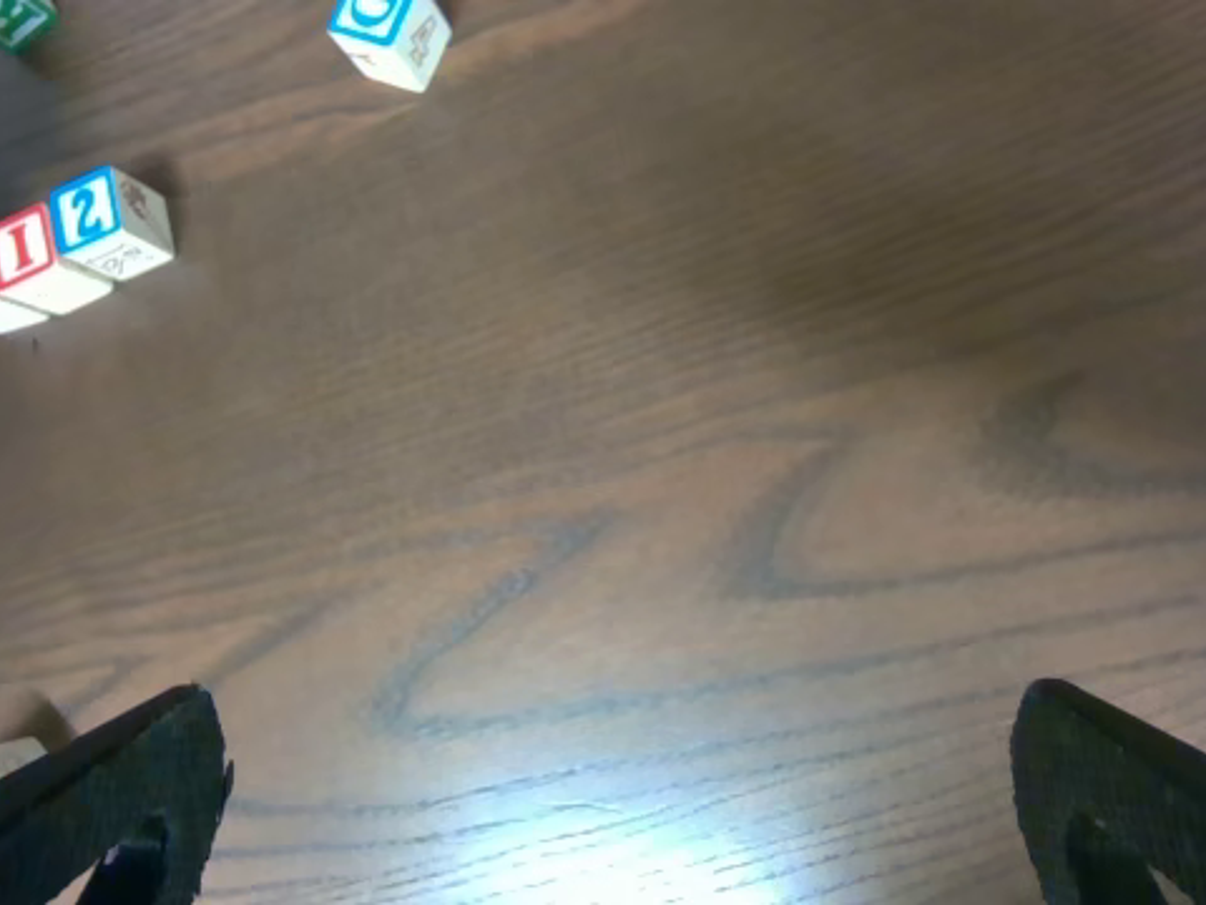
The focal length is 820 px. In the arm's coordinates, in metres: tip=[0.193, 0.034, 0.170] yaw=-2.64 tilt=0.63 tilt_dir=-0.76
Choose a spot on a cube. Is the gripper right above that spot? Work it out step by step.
Cube: at (41, 280)
Going straight down, the gripper lands at: (725, 644)
Error right in the image ~ -0.263 m
Error up in the image ~ 0.135 m
Image right, in the arm's axes = (cos(yaw), sin(yaw)) = (cos(-2.64), sin(-2.64)) = (-0.877, -0.481)
Image up, in the arm's axes = (-sin(yaw), cos(yaw)) = (0.481, -0.877)
Move = error right * image right + error up * image up = -0.263 * (-0.877, -0.481) + 0.135 * (0.481, -0.877) = (0.296, 0.008) m
Goal = tip + move = (0.193, 0.034) + (0.296, 0.008) = (0.489, 0.042) m
Length of the move = sqrt(0.296**2 + 0.008**2) = 0.296 m
Lined up (within 0.02 m)? 0.296 >= 0.02, so no
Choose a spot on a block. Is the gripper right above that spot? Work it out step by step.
Block: at (398, 61)
Going straight down, the gripper lands at: (725, 644)
Error right in the image ~ -0.117 m
Error up in the image ~ 0.213 m
Image right, in the arm's axes = (cos(yaw), sin(yaw)) = (cos(-2.64), sin(-2.64)) = (-0.877, -0.481)
Image up, in the arm's axes = (-sin(yaw), cos(yaw)) = (0.481, -0.877)
Move = error right * image right + error up * image up = -0.117 * (-0.877, -0.481) + 0.213 * (0.481, -0.877) = (0.205, -0.131) m
Goal = tip + move = (0.193, 0.034) + (0.205, -0.131) = (0.398, -0.097) m
Length of the move = sqrt(0.205**2 + (-0.131)**2) = 0.243 m
Lined up (within 0.02 m)? 0.243 >= 0.02, so no
